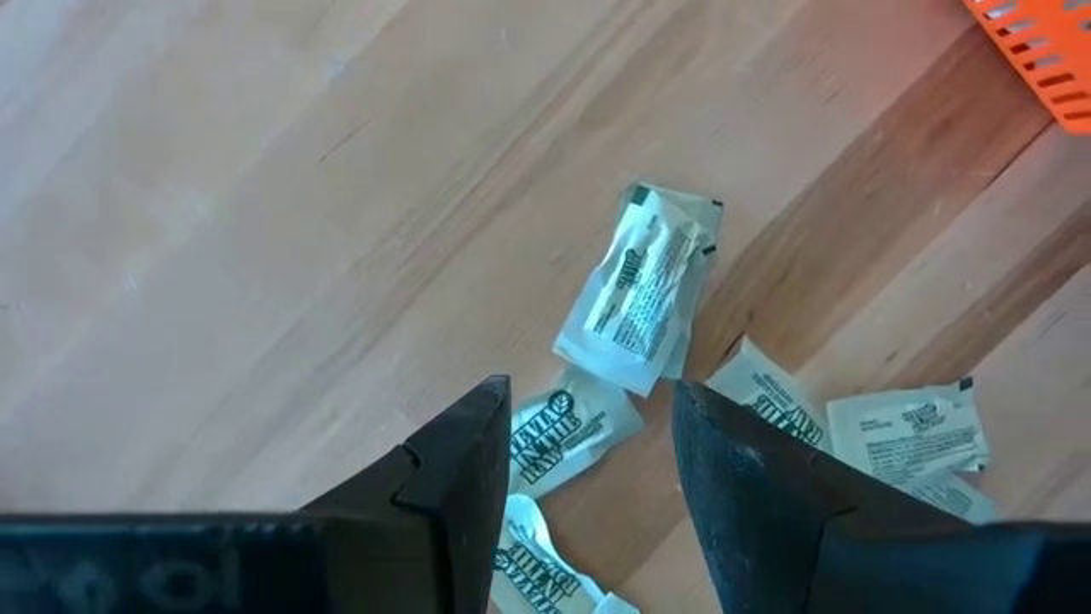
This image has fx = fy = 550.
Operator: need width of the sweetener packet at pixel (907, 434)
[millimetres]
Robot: 28 mm
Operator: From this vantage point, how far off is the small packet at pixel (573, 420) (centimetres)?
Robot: 18.6 cm
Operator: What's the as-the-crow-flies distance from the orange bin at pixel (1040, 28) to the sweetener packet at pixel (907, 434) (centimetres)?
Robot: 12.8 cm
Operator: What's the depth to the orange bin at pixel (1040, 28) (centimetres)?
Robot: 16.1 cm
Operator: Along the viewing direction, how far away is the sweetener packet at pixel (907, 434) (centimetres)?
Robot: 18.2 cm
